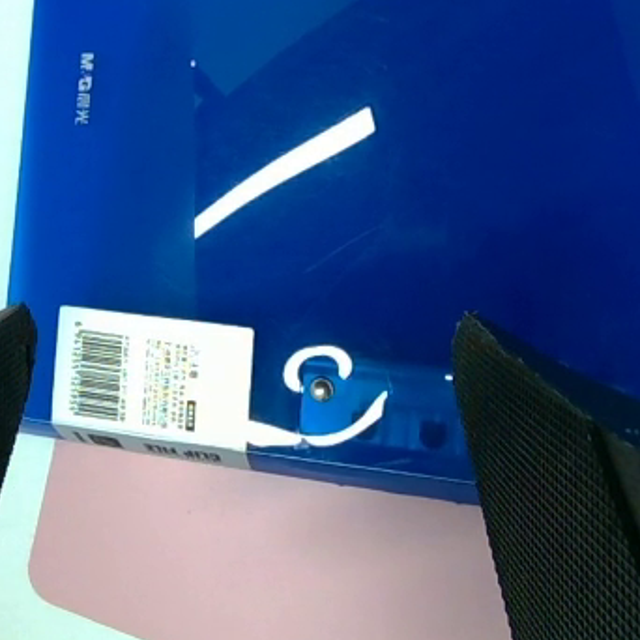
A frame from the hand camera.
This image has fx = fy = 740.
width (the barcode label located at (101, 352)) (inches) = 0.8
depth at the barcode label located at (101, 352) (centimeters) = 25.2
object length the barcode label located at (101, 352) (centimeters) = 2.9
